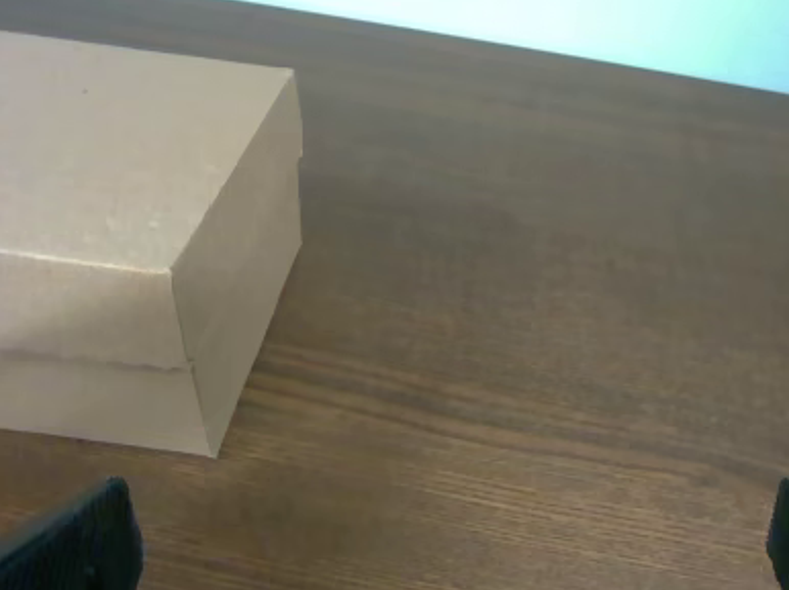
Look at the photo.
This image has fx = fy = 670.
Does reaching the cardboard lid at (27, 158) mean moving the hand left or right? Left
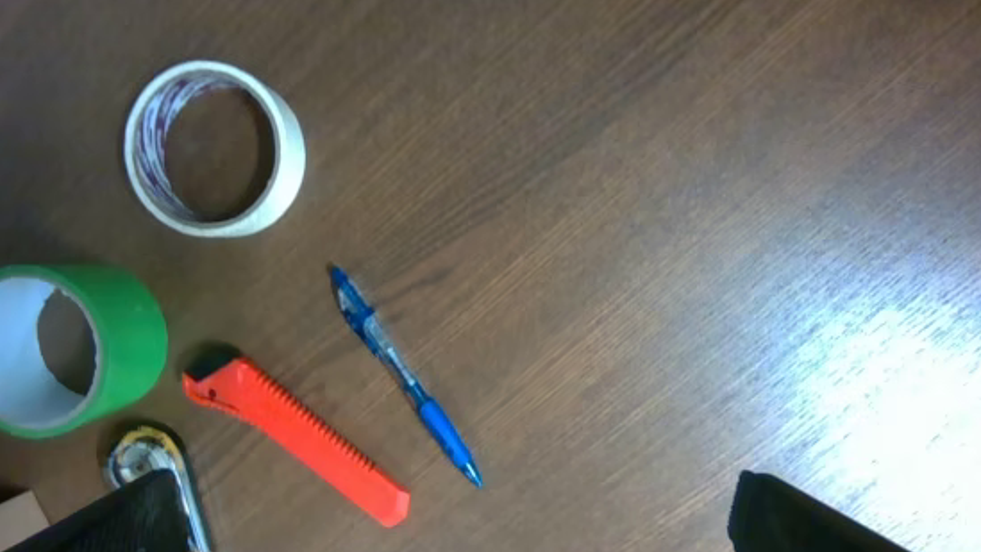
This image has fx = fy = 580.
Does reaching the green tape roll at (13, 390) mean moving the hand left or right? Left
